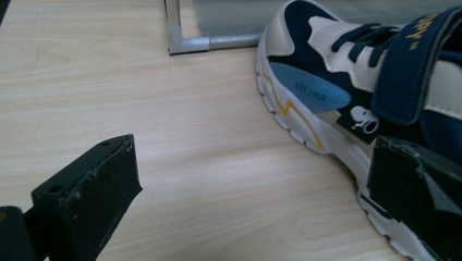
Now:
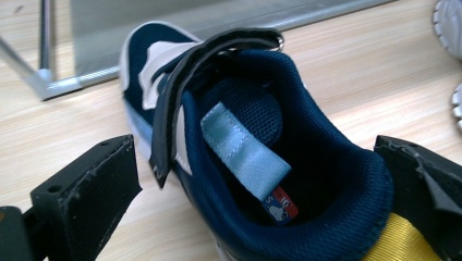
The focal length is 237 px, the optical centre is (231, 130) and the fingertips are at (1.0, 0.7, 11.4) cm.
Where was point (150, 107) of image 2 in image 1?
[339, 70]
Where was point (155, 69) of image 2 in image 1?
[329, 38]
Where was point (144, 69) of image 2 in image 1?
[311, 37]
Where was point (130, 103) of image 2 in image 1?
[292, 67]
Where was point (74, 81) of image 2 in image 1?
[205, 41]
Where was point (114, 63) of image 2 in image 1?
[243, 33]
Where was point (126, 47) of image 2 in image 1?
[283, 16]
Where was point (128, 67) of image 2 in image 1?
[288, 35]
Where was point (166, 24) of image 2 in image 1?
[314, 3]
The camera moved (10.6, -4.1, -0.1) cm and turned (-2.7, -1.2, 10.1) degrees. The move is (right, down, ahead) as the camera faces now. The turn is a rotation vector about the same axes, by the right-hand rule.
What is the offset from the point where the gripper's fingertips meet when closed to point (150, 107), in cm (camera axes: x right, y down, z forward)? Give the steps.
Same point in image 1: (339, 70)
Lens distortion: small
Corrected for the turn = (339, 70) rotated by (2.7, 1.2, -10.1) degrees = (333, 38)
Shift in x = 333 − 150 = 183 px
Pixels from centre = 333 − 231 = 102 px
Depth = (focal length × move right − pixels from centre × move ahead) ÷ shift = (237 × 10.6 − 102 × (-0.1)) ÷ 183 = (2512.2 − (-10.2)) ÷ 183 = 2522.4 ÷ 183 = 13.8 cm
Right of the camera = (x − centre x) × depth ÷ focal length = (150 − 231) × 13.8 ÷ 237 = -4.7 cm
Down from the camera = (y − centre y) × depth ÷ focal length = (107 − 130) × 13.8 ÷ 237 = -1.3 cm
Offset = (right, down, depth) − fingertips = (-4.7, -1.3, 13.8) − (1.0, 0.7, 11.4) = (-5.7, -2.0, 2.4) cm
Is that point where the fingertips would close? no
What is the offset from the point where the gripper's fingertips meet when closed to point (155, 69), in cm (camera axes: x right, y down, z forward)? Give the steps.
Same point in image 1: (329, 38)
Lens distortion: small
Corrected for the turn = (329, 38) rotated by (2.7, 1.2, -10.1) degrees = (318, 7)
Shift in x = 318 − 155 = 163 px
Pixels from centre = 318 − 231 = 87 px
Depth = (focal length × move right − pixels from centre × move ahead) ÷ shift = (237 × 10.6 − 87 × (-0.1)) ÷ 163 = (2512.2 − (-8.7)) ÷ 163 = 2520.9 ÷ 163 = 15.5 cm
Right of the camera = (x − centre x) × depth ÷ focal length = (155 − 231) × 15.5 ÷ 237 = -5.0 cm
Down from the camera = (y − centre y) × depth ÷ focal length = (69 − 130) × 15.5 ÷ 237 = -4.0 cm
Offset = (right, down, depth) − fingertips = (-5.0, -4.0, 15.5) − (1.0, 0.7, 11.4) = (-6.0, -4.7, 4.1) cm
Is that point where the fingertips would close? no
